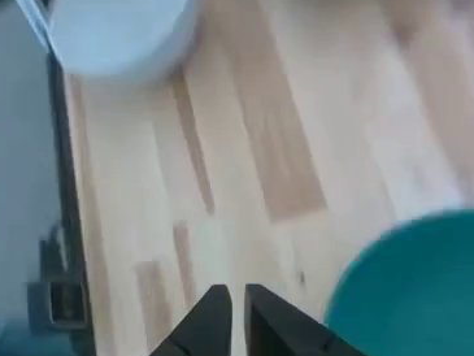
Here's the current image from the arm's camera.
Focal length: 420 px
Prompt: If I want the fingers aimed exactly at the white bowl near column 122, row 31, how do I shift them without going forward? A rough figure will do.
Response: 9 cm to the left, 9 cm up.

Prompt: To aim at the teal bowl near column 469, row 303, must I shift up or down in what my camera sees?
Response: Down.

Prompt: Along the direction of approach, how far does the teal bowl near column 469, row 303 lie ahead of the tips? A rough figure will do.
Response: 13 cm.

Prompt: How much further along its pointing direction must the tool tip go to reach the level of the white bowl near column 122, row 31? A rough figure will do.
Response: 40 cm.

Prompt: Would you say the teal bowl near column 469, row 303 is left or right of the gripper?
Response: Right.

